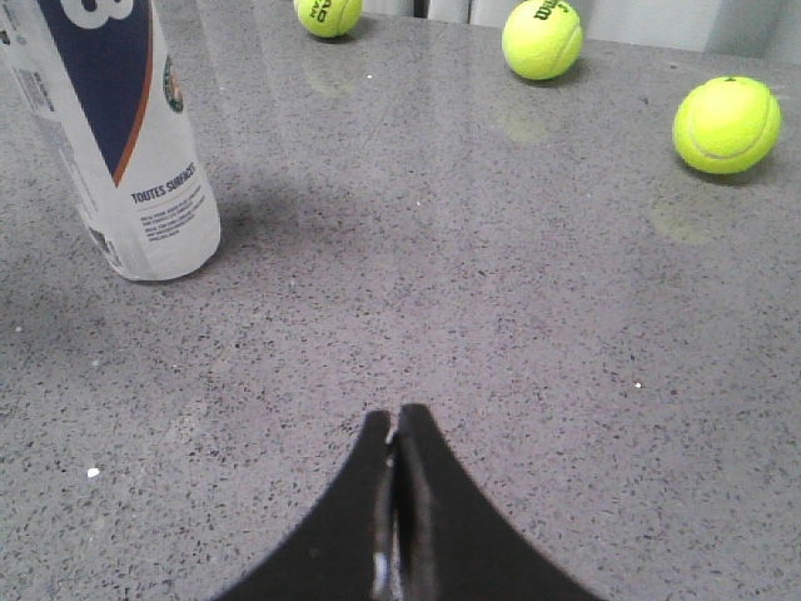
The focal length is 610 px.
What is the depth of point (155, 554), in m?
0.264
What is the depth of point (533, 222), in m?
0.415
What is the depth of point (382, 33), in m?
0.624
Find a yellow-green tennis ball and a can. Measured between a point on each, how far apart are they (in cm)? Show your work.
Yellow-green tennis ball: at (727, 124), depth ~ 40.8 cm
Can: at (90, 63), depth ~ 27.3 cm
Offset across the image ~ 35.2 cm
Depth offset = 40.8 - 27.3 = 13.5 cm
Total distance = sqrt(offset across the image**2 + depth offset**2) = sqrt(35.2**2 + 13.5**2) = 37.7 cm
